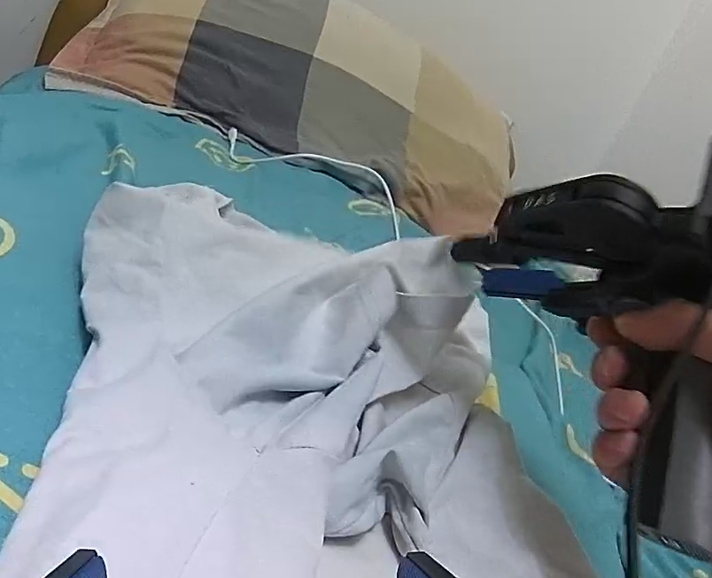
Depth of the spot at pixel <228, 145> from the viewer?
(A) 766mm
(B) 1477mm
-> A
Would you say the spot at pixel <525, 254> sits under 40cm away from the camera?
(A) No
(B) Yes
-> B
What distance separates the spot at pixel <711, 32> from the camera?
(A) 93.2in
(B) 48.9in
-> B
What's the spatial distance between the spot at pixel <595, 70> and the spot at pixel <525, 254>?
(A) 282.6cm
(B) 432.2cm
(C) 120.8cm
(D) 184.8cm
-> C
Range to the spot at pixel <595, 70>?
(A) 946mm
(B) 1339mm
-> B
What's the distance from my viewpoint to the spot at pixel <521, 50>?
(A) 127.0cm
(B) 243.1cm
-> A
